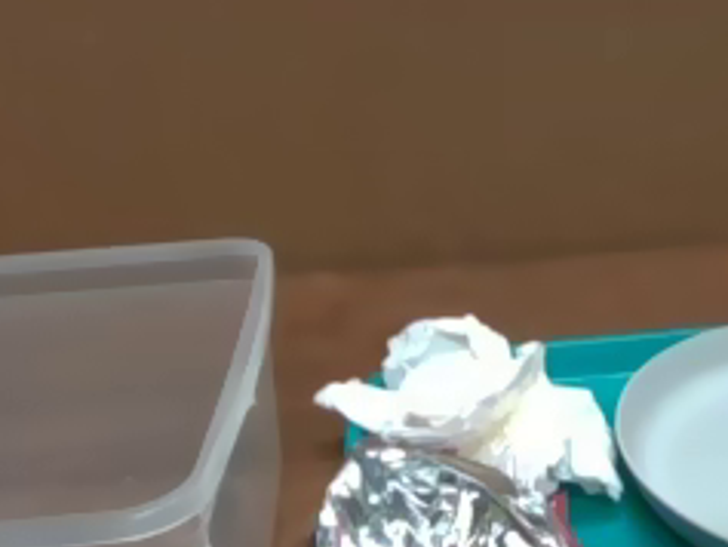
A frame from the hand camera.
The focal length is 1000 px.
Which is at a greater distance from the camera, point (308,345) or point (410,539)? Reply in plain English.
Point (308,345) lies farther out.
What's the camera's distance to point (585,66)? Reply in plain English.
Looks like 57.8 centimeters.
Tell me the distance between the camera and point (529,78). Reply in plain English.
58.3 centimeters, roughly.
Work out how far point (99,173) is from the camera's viewpoint. Reply in plain English.
That's 63.6 centimeters.
Compute the depth of point (198,90) in camera coordinates. Reply in plain English.
Roughly 60.9 centimeters.
